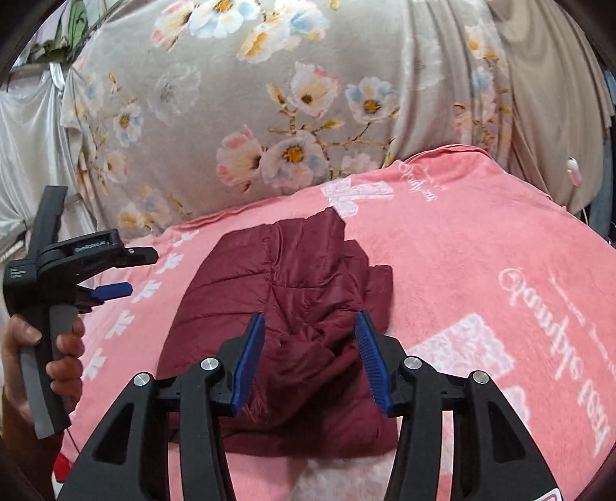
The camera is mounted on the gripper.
> Give me the direct distance from the pink blanket at <481, 251> to point <380, 73>.
(A) 610 mm (B) 310 mm (C) 157 mm (D) 1202 mm
A
> Which lies at a shorter distance from the camera: the pink blanket at <481, 251> or point <380, 73>?
(A) point <380, 73> (B) the pink blanket at <481, 251>
B
> point <222, 143> vs point <459, 316>, which is further away
(A) point <222, 143> (B) point <459, 316>
A
> Point <174, 185> is how far from the camera?
(A) 351 mm (B) 1586 mm (C) 746 mm (D) 165 mm
C
> which is nearer, point <196, 207> or point <412, 160>
(A) point <196, 207> (B) point <412, 160>
B
